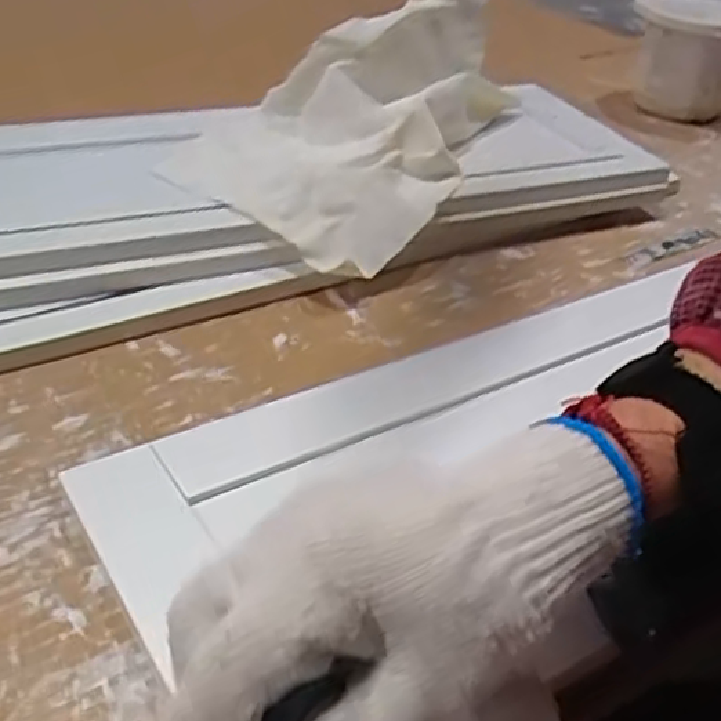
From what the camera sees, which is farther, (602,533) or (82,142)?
(82,142)

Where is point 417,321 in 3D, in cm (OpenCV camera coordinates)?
(3.2, -2.2, 50.0)

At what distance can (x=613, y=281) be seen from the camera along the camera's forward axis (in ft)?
1.80

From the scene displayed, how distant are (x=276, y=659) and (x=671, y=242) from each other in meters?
0.47

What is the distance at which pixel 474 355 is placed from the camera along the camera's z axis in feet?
1.49

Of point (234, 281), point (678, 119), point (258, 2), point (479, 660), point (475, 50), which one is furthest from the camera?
point (258, 2)

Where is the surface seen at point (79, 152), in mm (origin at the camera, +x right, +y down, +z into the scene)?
(-180, -133, 579)

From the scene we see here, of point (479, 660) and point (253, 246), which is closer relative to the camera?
point (479, 660)

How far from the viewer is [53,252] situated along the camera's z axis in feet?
1.54

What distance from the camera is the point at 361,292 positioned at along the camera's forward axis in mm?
520

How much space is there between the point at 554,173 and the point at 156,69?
2.647 feet

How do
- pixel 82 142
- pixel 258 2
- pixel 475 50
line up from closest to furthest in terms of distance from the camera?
pixel 82 142
pixel 475 50
pixel 258 2

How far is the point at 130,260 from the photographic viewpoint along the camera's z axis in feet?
1.58

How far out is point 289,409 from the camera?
0.41 meters

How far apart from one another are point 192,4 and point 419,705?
1.10 meters

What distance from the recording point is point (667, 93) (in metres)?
0.77

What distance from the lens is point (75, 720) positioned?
296mm

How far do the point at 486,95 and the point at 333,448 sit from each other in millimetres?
379

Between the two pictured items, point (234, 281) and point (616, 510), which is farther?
point (234, 281)

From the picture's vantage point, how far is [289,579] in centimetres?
22.2

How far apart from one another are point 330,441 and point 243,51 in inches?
39.81

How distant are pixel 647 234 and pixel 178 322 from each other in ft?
1.09

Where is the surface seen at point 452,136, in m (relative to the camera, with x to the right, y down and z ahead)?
(0.065, -0.158, 0.623)
